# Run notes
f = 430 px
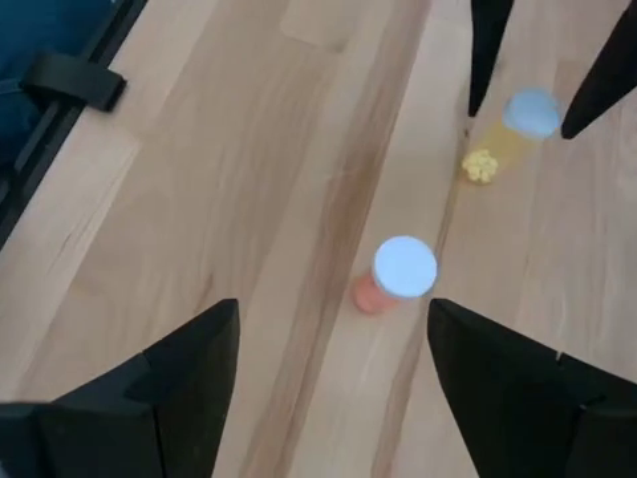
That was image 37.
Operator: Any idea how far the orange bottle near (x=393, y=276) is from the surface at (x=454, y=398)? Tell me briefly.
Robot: That's roughly 8.5 centimeters.
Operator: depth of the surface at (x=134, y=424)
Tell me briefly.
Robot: I'd estimate 5.0 centimeters.
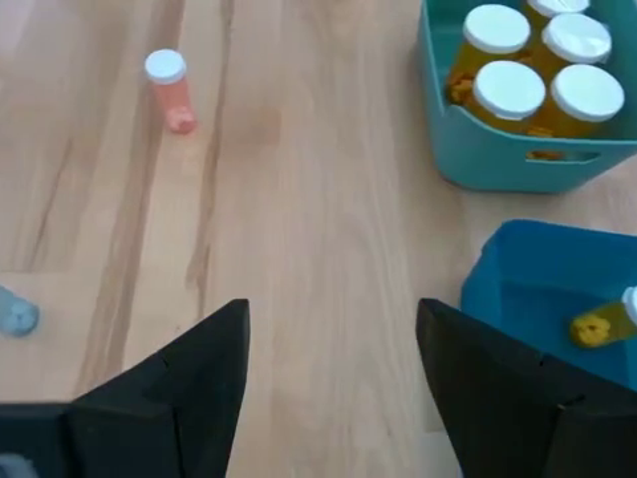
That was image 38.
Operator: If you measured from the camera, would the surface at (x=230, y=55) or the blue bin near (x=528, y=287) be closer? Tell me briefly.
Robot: The blue bin near (x=528, y=287) is closer to the camera.
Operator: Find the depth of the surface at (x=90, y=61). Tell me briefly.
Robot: Its depth is about 36.0 centimeters.
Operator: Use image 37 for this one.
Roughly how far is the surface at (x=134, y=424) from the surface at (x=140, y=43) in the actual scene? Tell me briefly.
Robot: About 28.3 centimeters, straight-line.
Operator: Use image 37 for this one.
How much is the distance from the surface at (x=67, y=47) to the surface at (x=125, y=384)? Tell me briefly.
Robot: Approximately 28.8 centimeters.
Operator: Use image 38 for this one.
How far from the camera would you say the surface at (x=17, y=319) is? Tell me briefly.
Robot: Approximately 24.6 centimeters.
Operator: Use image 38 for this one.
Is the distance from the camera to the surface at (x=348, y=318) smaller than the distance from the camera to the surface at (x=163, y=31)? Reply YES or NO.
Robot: YES
